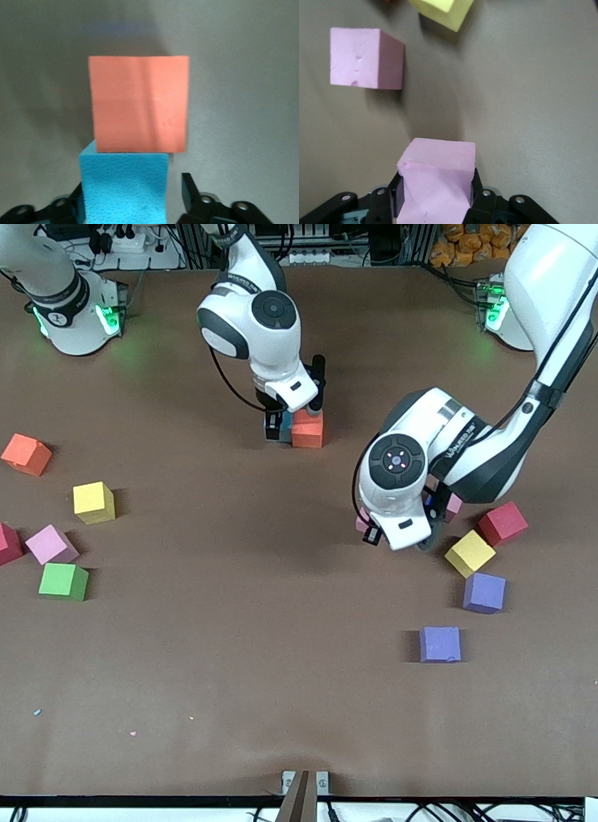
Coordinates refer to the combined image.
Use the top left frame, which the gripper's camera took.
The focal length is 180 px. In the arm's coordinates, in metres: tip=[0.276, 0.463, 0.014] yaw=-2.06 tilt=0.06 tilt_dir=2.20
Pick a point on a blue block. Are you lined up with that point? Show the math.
Blue block: pixel (124, 187)
Spot straight below the gripper: (138, 178)
Offset right in the picture ≈ -0.005 m
Offset up in the picture ≈ 0.019 m, after correcting for the viewing angle (in raw pixels, the point is below the landing spot)
Picture right, in the arm's axes = (cos(yaw), sin(yaw)) = (cos(-2.06), sin(-2.06)) = (-0.470, -0.883)
Picture up, in the arm's axes = (-sin(yaw), cos(yaw)) = (0.883, -0.470)
Move = offset right × picture right + offset up × picture up = -0.005 × (-0.470, -0.883) + 0.019 × (0.883, -0.470) = (0.019, -0.005) m
Goal = tip + move = (0.276, 0.463) + (0.019, -0.005) = (0.295, 0.458) m
Length of the move = √(0.019² + (-0.005)²) = 0.01965 m
Lined up (within 0.02 m)? 0.01965 < 0.02, so yes
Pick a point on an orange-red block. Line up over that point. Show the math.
Orange-red block: pixel (139, 104)
Spot straight below the gripper: (138, 178)
Offset right in the picture ≈ 0.005 m
Offset up in the picture ≈ 0.073 m
Picture right, in the arm's axes = (cos(yaw), sin(yaw)) = (cos(-2.06), sin(-2.06)) = (-0.470, -0.883)
Picture up, in the arm's axes = (-sin(yaw), cos(yaw)) = (0.883, -0.470)
Move = offset right × picture right + offset up × picture up = 0.005 × (-0.470, -0.883) + 0.073 × (0.883, -0.470) = (0.062, -0.039) m
Goal = tip + move = (0.276, 0.463) + (0.062, -0.039) = (0.338, 0.424) m
Length of the move = √(0.062² + (-0.039)²) = 0.073 m
Lined up before the move (within 0.02 m)? 0.073 ≥ 0.02, so no
